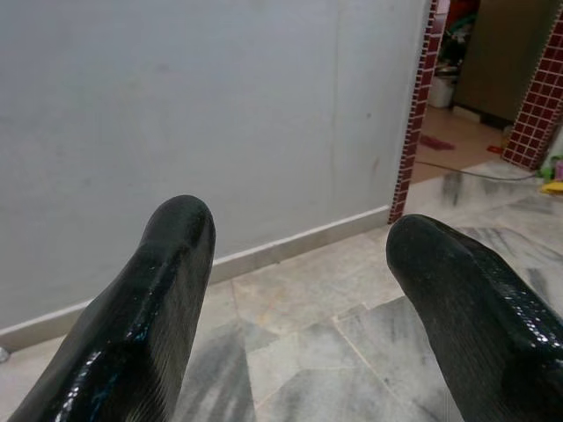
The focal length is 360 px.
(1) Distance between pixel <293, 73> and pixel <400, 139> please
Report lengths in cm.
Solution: 49.7 cm
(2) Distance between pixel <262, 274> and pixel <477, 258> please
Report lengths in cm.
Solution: 114.7 cm
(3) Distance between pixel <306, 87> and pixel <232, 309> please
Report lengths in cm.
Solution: 68.0 cm
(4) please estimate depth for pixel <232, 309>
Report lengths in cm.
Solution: 108.2 cm
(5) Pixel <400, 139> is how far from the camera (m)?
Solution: 1.231 m
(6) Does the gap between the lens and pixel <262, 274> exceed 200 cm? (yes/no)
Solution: no
